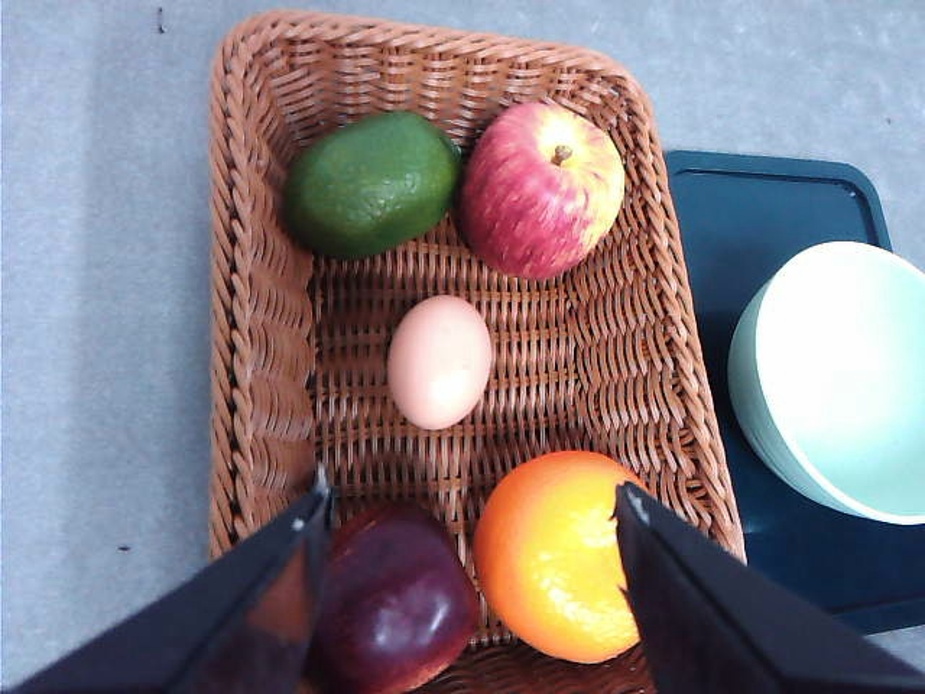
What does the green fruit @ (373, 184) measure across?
0.052 m, roughly.
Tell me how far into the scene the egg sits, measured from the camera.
Estimated at 0.269 m.
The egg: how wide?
Around 0.043 m, I'd say.
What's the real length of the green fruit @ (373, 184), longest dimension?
It's 0.081 m long.
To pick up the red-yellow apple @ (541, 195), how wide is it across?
I'd estimate 0.067 m.
